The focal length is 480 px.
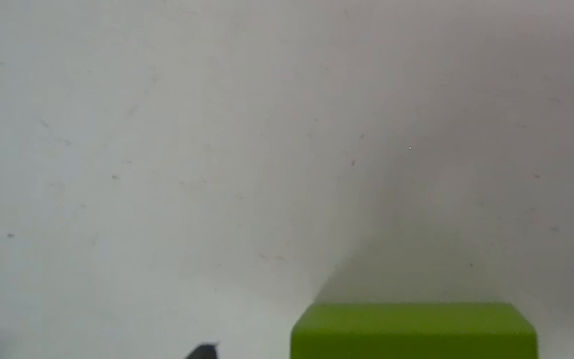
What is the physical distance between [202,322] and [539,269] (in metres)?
0.104

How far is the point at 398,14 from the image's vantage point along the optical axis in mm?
152

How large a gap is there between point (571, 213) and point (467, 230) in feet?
0.109

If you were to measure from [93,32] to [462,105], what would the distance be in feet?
0.413

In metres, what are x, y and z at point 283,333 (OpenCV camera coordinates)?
(0.001, 0.042, 0.155)

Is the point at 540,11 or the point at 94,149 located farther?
the point at 94,149

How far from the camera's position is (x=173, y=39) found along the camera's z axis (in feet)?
0.547

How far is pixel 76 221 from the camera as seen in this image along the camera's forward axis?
170mm

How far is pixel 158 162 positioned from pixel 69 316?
0.049 m

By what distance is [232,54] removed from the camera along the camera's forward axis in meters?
0.163

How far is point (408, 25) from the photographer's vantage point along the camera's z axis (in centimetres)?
15.2

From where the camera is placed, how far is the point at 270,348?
0.156m

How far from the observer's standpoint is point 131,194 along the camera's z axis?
167 mm

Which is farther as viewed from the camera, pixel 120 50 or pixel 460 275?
pixel 120 50

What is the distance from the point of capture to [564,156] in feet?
0.460

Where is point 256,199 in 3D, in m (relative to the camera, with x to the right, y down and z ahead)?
(-0.008, 0.005, 0.159)

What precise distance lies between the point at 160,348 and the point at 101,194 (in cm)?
4.8

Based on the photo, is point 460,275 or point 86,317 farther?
point 86,317

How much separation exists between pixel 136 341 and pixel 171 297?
0.050ft

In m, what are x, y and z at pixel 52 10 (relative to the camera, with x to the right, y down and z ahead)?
(-0.077, -0.055, 0.176)

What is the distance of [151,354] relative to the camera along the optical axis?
0.535ft
